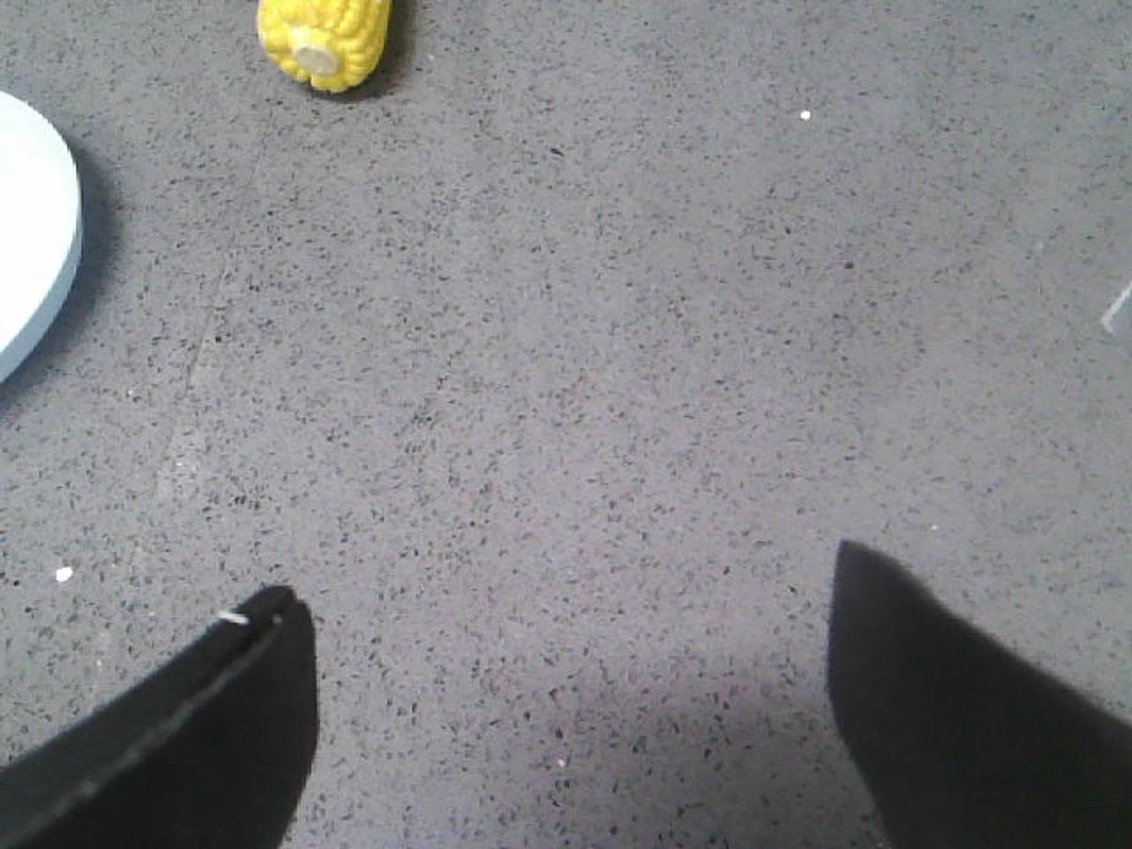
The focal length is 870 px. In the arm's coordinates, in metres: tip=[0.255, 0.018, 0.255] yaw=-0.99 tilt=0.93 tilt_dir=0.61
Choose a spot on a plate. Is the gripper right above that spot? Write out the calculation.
Plate: pixel (41, 213)
Spot straight below the gripper: (602, 809)
Error right in the image ≈ -0.209 m
Error up in the image ≈ 0.210 m
Image right, in the arm's axes = (cos(yaw), sin(yaw)) = (cos(-0.99), sin(-0.99)) = (0.549, -0.836)
Image up, in the arm's axes = (-sin(yaw), cos(yaw)) = (0.836, 0.549)
Move = error right × image right + error up × image up = -0.209 × (0.549, -0.836) + 0.210 × (0.836, 0.549) = (0.061, 0.290) m
New position = tip + move = (0.255, 0.018) + (0.061, 0.290) = (0.316, 0.308) m
Length of the move = √(0.061² + 0.290²) = 0.296 m
Lined up (within 0.02 m)? 0.296 ≥ 0.02, so no
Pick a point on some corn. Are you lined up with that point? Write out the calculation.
Corn: pixel (328, 43)
Spot straight below the gripper: (602, 809)
Error right in the image ≈ -0.100 m
Error up in the image ≈ 0.276 m
Image right, in the arm's axes = (cos(yaw), sin(yaw)) = (cos(-0.99), sin(-0.99)) = (0.549, -0.836)
Image up, in the arm's axes = (-sin(yaw), cos(yaw)) = (0.836, 0.549)
Move = error right × image right + error up × image up = -0.100 × (0.549, -0.836) + 0.276 × (0.836, 0.549) = (0.176, 0.235) m
New position = tip + move = (0.255, 0.018) + (0.176, 0.235) = (0.431, 0.253) m
Length of the move = √(0.176² + 0.235²) = 0.294 m
Lined up (within 0.02 m)? 0.294 ≥ 0.02, so no
